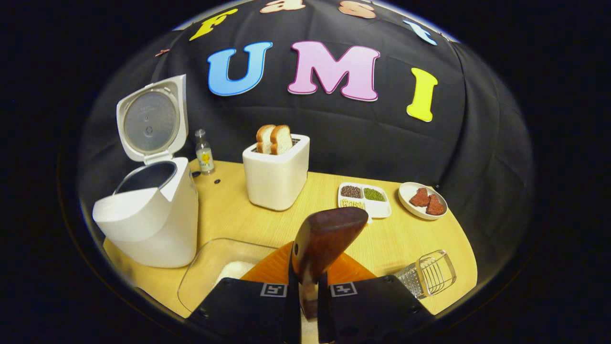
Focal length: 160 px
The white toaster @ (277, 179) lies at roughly 12.7 in from the camera.
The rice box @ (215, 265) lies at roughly 8.1 in from the camera.
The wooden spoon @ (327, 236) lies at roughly 2.5 in from the camera.
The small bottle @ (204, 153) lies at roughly 18.0 in from the camera.
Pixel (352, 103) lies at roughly 20.2 in from the camera.
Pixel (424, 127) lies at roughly 20.2 in from the camera.
